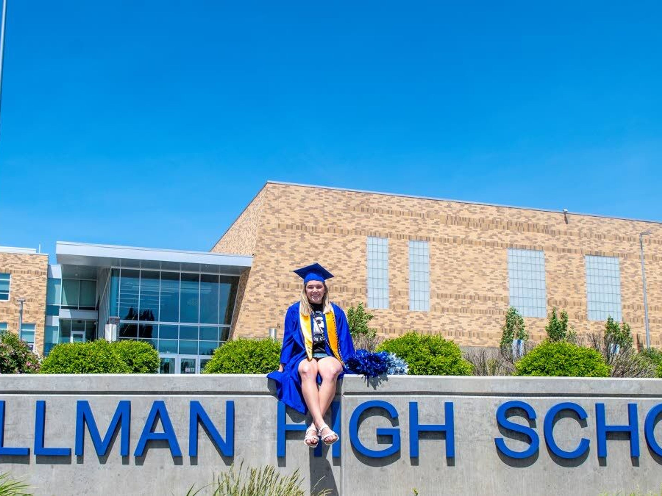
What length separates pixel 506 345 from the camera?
3324 centimetres

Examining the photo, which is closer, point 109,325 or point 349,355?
point 349,355

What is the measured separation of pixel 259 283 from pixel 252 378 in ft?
84.7

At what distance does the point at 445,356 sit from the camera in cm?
1418

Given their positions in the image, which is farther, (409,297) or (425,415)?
(409,297)

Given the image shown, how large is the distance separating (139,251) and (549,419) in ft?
89.5

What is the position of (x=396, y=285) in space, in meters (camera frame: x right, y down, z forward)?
(2.88, 1.66, 35.66)

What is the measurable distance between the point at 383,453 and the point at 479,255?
3012 cm

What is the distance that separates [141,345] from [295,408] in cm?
856

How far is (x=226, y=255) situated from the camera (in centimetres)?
3411

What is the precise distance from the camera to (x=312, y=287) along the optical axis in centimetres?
821

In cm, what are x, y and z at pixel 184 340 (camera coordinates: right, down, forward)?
(-611, 387, 3397)

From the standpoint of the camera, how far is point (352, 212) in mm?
35867

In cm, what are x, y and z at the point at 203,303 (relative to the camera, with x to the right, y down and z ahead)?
(-546, 239, 3481)

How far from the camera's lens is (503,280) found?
124 ft

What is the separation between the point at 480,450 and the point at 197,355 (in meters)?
26.9

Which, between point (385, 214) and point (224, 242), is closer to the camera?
point (385, 214)

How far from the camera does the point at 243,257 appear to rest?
34382 mm

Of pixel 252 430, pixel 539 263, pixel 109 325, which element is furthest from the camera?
pixel 539 263

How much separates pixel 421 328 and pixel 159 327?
11.2 m

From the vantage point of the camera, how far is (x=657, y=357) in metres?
30.7

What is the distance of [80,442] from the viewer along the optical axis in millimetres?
8033

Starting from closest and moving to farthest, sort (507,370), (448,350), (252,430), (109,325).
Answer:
(252,430) → (448,350) → (507,370) → (109,325)
